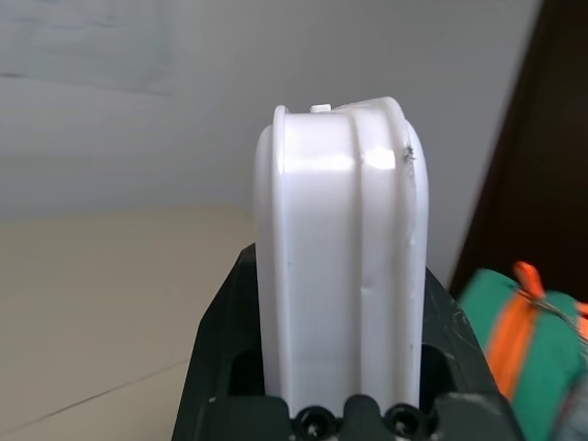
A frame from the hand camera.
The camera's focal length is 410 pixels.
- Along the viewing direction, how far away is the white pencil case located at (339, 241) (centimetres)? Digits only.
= 6
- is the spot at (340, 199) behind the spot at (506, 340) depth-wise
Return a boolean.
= False
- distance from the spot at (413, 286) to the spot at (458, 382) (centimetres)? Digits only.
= 2
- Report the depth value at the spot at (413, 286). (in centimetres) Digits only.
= 7
